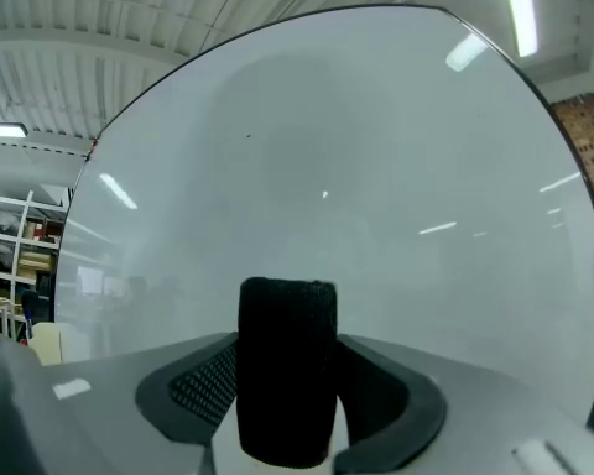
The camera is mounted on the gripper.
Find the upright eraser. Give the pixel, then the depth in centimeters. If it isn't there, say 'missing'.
(285, 333), 9.5 cm
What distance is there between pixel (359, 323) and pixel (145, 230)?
Close to 27.7 cm.
